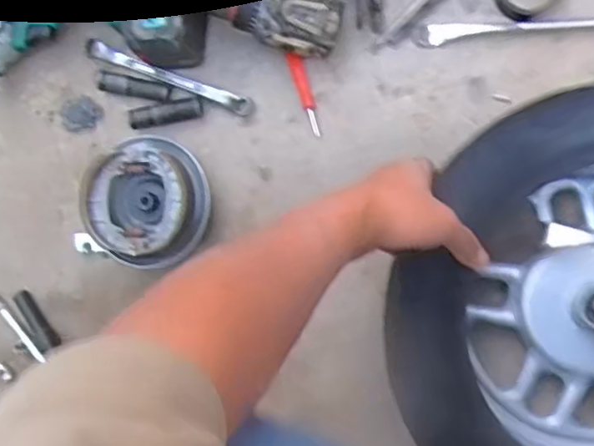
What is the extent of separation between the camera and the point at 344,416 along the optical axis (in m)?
0.629

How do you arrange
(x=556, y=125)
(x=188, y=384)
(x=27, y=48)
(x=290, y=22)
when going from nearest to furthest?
(x=188, y=384)
(x=556, y=125)
(x=290, y=22)
(x=27, y=48)

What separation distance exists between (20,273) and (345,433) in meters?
0.367

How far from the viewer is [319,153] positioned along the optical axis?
24.59 inches

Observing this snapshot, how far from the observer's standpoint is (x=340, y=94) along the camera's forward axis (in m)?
0.626

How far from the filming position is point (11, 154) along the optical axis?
26.28 inches

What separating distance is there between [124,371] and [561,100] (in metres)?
0.391

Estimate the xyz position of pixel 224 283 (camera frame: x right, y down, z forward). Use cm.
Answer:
(-3.2, 2.7, 28.6)

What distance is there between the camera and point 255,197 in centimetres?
63.0

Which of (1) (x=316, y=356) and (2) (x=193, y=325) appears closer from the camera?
(2) (x=193, y=325)

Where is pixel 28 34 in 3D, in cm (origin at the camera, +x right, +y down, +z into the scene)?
(-25.8, -18.1, 61.7)

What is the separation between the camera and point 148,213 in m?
0.612

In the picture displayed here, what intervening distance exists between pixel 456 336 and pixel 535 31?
0.308 meters

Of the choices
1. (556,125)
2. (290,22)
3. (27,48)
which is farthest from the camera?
(27,48)

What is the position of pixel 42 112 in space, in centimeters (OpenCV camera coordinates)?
(-26.2, -11.4, 66.1)

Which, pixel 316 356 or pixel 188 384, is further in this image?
pixel 316 356

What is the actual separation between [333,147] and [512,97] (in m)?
0.172

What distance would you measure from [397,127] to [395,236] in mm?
221

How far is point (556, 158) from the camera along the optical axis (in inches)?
19.27

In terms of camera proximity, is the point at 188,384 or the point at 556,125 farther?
the point at 556,125

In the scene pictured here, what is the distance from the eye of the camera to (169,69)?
2.092ft

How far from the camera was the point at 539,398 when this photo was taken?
584mm

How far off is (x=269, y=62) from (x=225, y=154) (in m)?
0.098
